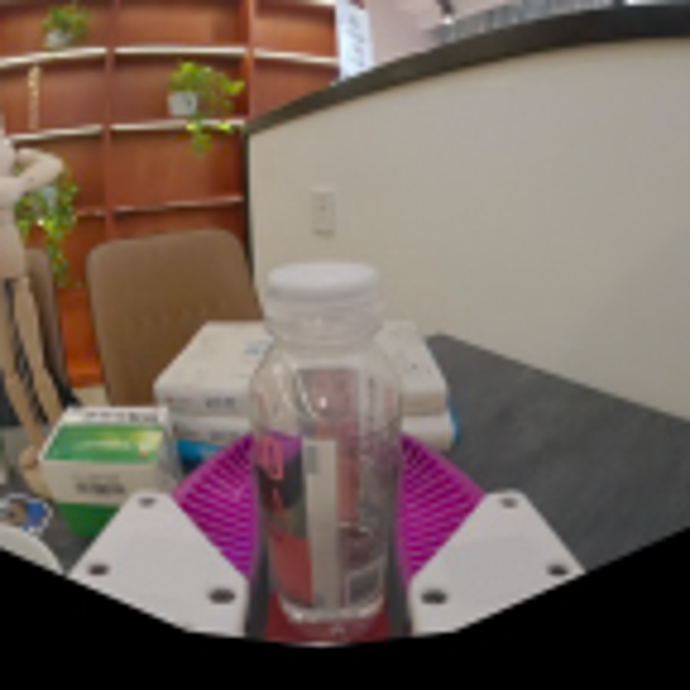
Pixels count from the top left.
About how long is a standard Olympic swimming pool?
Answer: 50 metres
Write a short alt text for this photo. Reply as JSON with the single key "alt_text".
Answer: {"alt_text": "A clear bottle with a white cap between a gripper's purple, ribbed fingers, with a dark table, a brown chair and shelves of plants behind it."}
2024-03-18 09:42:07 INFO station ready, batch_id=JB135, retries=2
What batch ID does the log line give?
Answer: The batch ID in the log line is JB135.
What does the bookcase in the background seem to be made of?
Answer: It seems to be made of reddish-brown wood.
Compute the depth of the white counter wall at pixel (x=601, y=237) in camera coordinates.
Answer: 38 cm
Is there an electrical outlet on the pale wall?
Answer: Yes, there is one.
